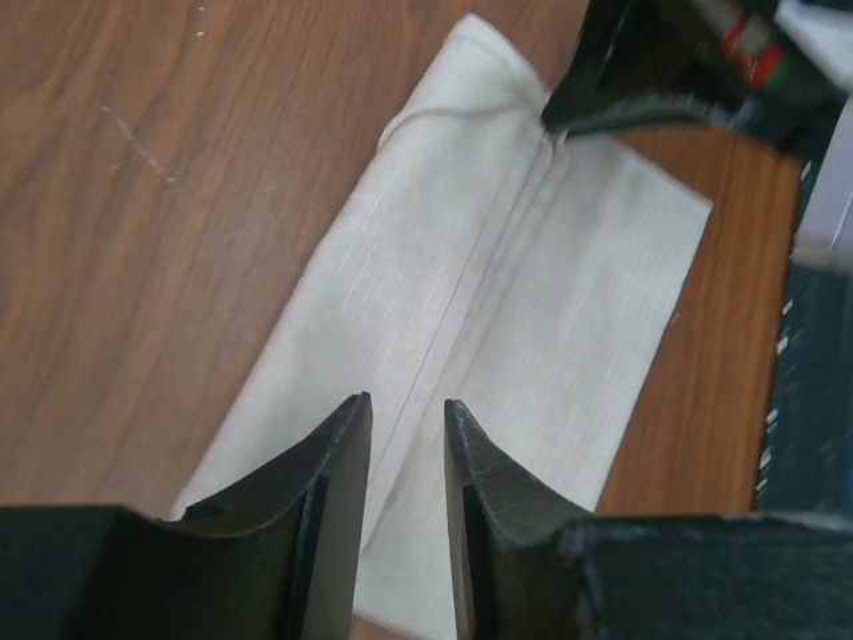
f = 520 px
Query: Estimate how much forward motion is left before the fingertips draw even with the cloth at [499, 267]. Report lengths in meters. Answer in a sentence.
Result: For the fingertips to be even with the cloth at [499, 267], the arm must advance 0.104 m.
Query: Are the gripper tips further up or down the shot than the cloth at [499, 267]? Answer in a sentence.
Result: The gripper tips are further down in the shot.
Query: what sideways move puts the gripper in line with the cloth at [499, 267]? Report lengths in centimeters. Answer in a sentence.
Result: The left/right displacement of the cloth at [499, 267] relative to the tool tip is 3.9 cm to the right.
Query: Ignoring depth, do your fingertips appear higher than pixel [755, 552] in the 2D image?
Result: Yes.
